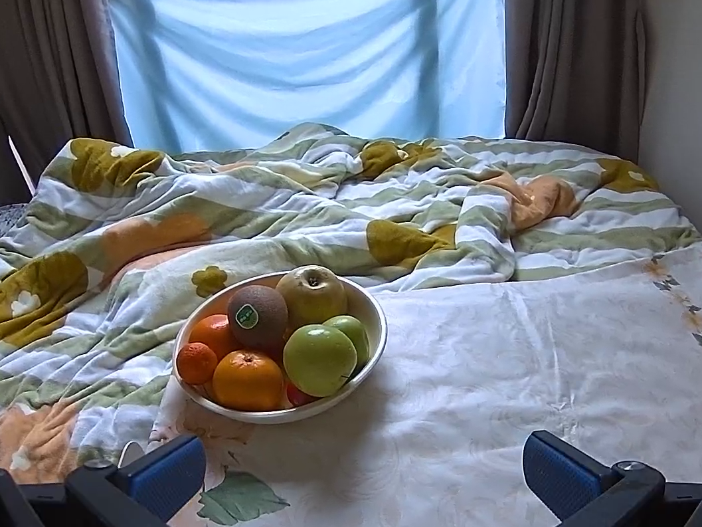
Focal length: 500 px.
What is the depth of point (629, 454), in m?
0.351
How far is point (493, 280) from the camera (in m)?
0.765
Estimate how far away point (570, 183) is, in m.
1.068
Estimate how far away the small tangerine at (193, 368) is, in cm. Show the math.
Real span ≈ 3.5 cm
Edge pixels: (187, 383), (203, 344)
Span in pixels = √((203 - 187)² + (383 - 344)²) = 42 px
Distance = focal length · real span / span in pixels = 500 · 3.5 / 42 = 41.7 cm
